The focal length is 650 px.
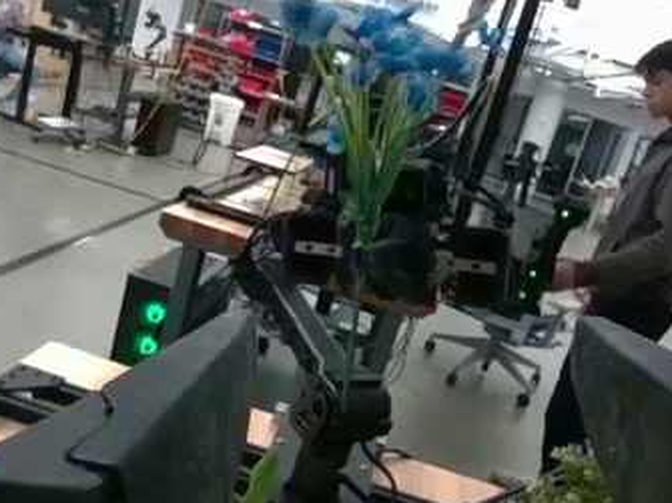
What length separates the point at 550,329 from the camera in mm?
3227

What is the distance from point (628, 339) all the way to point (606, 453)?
1.7cm

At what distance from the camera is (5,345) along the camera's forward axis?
2.497m

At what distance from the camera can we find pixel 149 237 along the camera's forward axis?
4.049 meters

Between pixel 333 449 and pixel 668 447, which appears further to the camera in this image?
pixel 333 449

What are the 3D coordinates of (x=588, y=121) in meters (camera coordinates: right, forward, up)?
(1.918, 4.813, 0.988)

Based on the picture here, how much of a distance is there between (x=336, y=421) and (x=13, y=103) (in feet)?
18.711

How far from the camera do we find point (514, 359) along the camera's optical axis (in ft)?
10.812

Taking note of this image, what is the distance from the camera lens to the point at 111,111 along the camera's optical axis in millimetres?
5748

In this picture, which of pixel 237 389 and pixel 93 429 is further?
pixel 237 389

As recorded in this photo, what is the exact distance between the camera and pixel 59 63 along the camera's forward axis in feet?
18.314

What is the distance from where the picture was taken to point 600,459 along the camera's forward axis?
0.315 ft

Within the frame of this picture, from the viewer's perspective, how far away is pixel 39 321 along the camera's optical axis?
274.7 cm

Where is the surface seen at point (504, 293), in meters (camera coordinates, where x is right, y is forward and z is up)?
(0.131, 0.500, -0.033)

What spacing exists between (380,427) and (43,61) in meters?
5.728

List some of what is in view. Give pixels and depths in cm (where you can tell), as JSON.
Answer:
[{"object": "blue spray", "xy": [368, 49], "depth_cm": 50.5}, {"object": "person", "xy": [662, 211]}]

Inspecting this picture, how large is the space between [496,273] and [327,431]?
0.885 ft

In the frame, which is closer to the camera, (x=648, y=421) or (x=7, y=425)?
(x=648, y=421)
